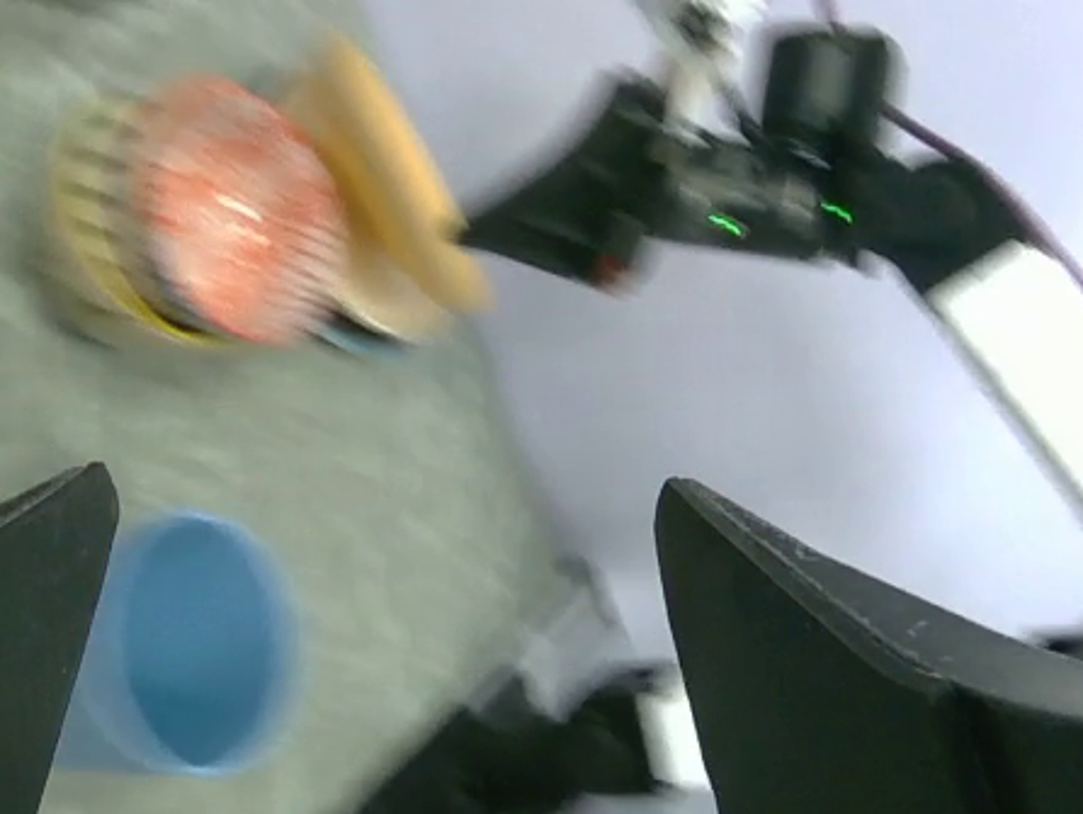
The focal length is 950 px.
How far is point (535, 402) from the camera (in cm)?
88.7
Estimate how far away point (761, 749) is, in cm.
10.1
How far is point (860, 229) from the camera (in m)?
0.482
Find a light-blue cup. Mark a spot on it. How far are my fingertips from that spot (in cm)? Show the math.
Where the fingertips would meet: at (378, 491), depth ≈ 14.9 cm
Light-blue cup: at (197, 642), depth ≈ 36.9 cm
Forward = object depth − fingertip depth = 36.9 − 14.9 = 22.0 cm
Right of the fingertips ≈ -7.9 cm
Down from the fingertips ≈ 8.5 cm
Total distance = √(forward² + right² + down²) = √(22.0² + (-7.9)² + 8.5²) = 24.9 cm
